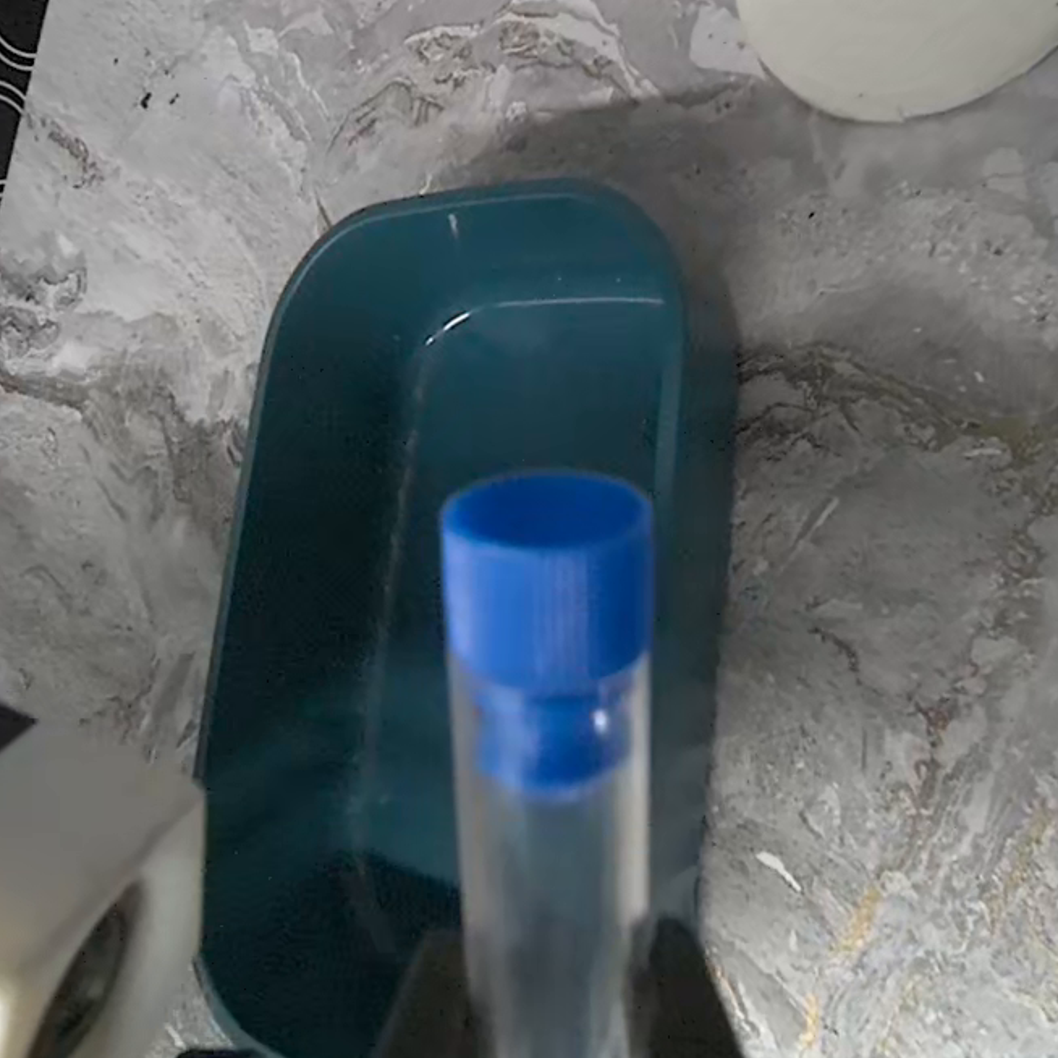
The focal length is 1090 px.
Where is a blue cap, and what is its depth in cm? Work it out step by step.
Location: (547, 539)
Edge pixels: (447, 630), (651, 630)
Span in the image = 651 - 447 = 204 px
Actual span ~ 1.6 cm
Depth = focal length * actual span / span in the image = 1090 * 1.6 / 204 = 8.5 cm
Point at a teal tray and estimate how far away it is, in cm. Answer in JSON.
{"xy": [492, 330], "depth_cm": 40.0}
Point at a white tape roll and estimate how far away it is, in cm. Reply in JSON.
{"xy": [892, 20], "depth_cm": 33.3}
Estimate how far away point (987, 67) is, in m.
0.315
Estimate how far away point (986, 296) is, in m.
0.309
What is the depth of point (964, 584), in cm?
29.6
